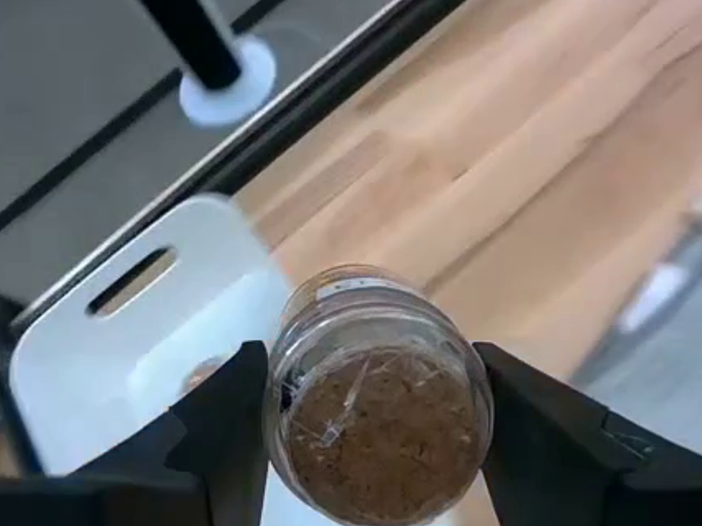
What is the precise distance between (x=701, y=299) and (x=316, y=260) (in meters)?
0.20

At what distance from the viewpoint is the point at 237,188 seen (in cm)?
35.7

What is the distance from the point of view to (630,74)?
320 millimetres

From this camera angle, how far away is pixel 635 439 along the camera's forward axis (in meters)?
0.07

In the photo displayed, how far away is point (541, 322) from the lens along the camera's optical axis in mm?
283

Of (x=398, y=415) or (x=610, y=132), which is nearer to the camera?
(x=398, y=415)

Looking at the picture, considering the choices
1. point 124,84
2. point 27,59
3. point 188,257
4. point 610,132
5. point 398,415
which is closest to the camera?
point 398,415

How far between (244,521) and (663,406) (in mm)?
236

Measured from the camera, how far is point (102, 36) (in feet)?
5.83

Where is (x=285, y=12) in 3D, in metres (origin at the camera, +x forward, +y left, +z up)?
(1.583, 0.198, 0.745)

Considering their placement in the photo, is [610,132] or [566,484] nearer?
[566,484]

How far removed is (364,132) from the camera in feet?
1.15

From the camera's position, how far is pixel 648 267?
0.918ft

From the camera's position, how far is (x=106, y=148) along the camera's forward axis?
5.208 ft

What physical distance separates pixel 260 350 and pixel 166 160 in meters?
1.52

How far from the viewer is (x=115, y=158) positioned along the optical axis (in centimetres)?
155.6

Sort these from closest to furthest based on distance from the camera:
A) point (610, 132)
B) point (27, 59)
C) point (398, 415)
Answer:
1. point (398, 415)
2. point (610, 132)
3. point (27, 59)

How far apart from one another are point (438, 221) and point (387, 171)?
47mm

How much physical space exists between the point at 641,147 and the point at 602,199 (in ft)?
0.13

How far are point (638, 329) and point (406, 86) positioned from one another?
8.02 inches

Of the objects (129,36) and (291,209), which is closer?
(291,209)

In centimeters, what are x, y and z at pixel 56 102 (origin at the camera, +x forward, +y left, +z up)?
(172.2, 98.0, 53.3)

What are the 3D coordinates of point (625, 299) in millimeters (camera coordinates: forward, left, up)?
(277, -139, -19)
